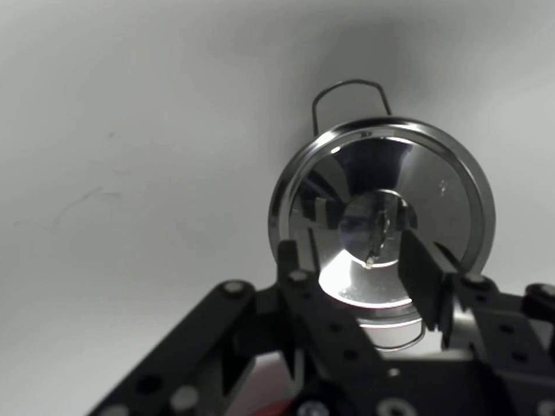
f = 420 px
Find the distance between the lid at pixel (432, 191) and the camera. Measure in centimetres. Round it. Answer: roughly 19 cm
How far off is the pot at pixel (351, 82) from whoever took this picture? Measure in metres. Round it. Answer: roughly 0.25 m
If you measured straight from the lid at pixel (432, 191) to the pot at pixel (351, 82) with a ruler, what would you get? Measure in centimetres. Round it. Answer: roughly 9 cm
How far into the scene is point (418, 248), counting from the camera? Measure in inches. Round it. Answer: roughly 6 in
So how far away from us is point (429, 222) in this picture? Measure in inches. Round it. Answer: roughly 8 in
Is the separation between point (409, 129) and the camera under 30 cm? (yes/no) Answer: yes
